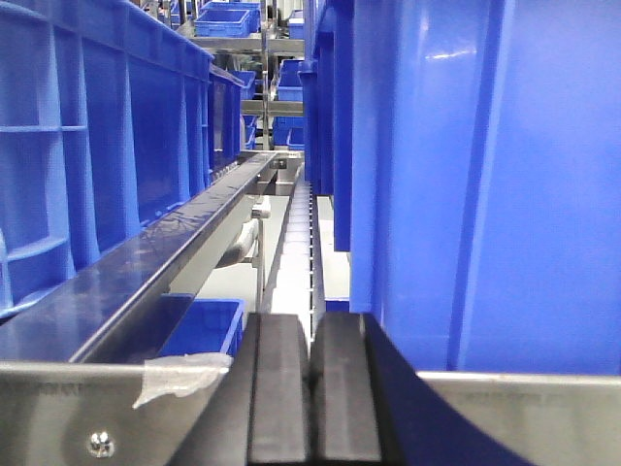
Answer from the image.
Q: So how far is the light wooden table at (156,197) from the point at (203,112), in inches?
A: not in the image
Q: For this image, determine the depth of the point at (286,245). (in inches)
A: about 16.8 inches
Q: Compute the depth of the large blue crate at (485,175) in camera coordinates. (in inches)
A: about 6.7 inches
